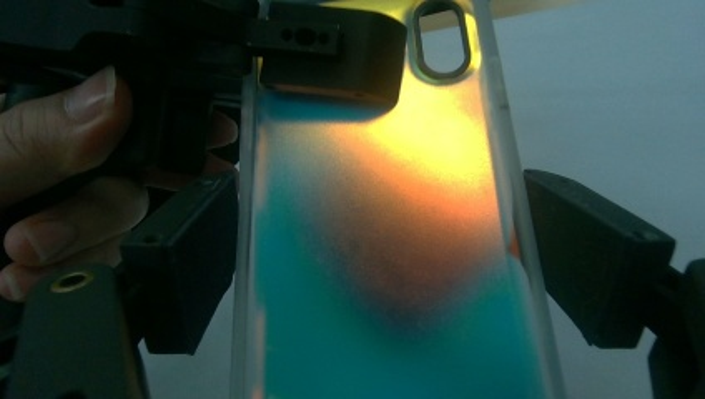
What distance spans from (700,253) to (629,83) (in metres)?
0.13

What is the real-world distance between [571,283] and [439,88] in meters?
0.06

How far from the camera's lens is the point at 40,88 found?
114 millimetres

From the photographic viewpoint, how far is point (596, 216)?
71 mm

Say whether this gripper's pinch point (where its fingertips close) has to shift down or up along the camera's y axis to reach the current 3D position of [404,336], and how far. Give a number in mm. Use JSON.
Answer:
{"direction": "down", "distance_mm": 23}

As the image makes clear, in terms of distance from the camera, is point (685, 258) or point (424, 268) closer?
point (424, 268)

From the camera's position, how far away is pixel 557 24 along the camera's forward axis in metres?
0.31

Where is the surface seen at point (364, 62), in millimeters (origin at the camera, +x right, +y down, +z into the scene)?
(3, -34, 89)

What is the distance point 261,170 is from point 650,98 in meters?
0.23

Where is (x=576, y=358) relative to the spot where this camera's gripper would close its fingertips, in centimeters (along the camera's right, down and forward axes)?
(7.9, 5.6, 2.7)

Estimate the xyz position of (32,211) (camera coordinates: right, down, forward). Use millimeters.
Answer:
(-96, 4, 108)

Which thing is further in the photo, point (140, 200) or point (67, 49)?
point (140, 200)

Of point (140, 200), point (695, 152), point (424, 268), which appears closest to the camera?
point (424, 268)

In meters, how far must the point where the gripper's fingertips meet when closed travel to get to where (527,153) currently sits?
0.16

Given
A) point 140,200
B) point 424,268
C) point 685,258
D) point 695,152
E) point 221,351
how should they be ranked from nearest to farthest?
point 424,268 → point 140,200 → point 685,258 → point 695,152 → point 221,351

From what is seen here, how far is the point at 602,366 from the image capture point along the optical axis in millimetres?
134

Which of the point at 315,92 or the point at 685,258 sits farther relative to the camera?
the point at 685,258

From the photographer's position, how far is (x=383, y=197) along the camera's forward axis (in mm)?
87

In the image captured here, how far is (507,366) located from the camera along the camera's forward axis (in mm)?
74

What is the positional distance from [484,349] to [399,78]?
0.07m

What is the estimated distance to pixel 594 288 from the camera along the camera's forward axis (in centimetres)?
7.1

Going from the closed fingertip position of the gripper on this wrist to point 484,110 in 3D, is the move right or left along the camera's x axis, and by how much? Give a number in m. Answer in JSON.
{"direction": "right", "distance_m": 0.025}

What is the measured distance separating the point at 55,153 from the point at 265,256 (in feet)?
0.21

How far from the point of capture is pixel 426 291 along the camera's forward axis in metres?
0.08

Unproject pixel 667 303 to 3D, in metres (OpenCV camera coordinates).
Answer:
(0.055, 0.018, 0.062)

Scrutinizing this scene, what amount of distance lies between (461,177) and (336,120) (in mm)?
35

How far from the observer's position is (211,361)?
23.6 cm
